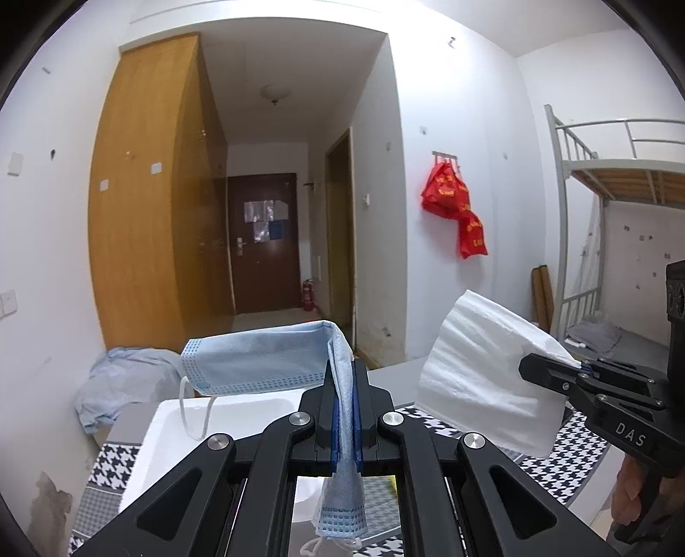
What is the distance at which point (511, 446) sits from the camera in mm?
135

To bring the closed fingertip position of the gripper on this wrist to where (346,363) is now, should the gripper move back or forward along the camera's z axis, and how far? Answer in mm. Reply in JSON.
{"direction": "back", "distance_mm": 26}

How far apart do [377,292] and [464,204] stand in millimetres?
860

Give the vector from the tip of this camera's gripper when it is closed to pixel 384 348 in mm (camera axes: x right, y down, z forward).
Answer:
(285, 323, 1728)

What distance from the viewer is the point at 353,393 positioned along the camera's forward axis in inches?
3.74

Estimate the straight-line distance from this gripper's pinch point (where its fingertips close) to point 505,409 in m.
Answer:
0.12

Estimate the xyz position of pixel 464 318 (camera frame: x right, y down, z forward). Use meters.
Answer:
(0.092, 0.016, 0.188)

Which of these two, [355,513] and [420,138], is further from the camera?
[420,138]

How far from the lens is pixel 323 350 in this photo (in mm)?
122

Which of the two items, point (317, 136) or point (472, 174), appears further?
point (317, 136)

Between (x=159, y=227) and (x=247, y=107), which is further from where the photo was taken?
(x=247, y=107)

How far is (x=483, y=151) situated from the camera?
1480mm

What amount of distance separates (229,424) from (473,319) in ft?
0.89

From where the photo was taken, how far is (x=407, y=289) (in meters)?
1.48

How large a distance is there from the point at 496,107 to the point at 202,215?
2.58 meters

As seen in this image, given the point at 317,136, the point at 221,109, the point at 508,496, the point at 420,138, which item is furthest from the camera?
the point at 317,136

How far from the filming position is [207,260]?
205.2 cm

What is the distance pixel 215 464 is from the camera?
0.179 ft

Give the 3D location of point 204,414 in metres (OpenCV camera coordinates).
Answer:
(-0.157, 0.130, 0.244)

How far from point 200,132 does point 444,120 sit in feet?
5.82

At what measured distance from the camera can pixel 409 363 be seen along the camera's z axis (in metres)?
0.66

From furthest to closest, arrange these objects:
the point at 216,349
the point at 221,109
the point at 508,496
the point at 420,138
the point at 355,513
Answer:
1. the point at 221,109
2. the point at 420,138
3. the point at 216,349
4. the point at 355,513
5. the point at 508,496

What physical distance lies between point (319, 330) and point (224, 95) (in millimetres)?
2823

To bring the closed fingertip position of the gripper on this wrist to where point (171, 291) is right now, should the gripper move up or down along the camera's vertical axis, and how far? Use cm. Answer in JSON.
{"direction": "up", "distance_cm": 6.7}

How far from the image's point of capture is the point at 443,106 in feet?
4.30

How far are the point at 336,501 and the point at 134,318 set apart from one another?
1.56m

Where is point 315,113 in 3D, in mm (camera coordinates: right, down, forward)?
(-337, -2126, 2491)
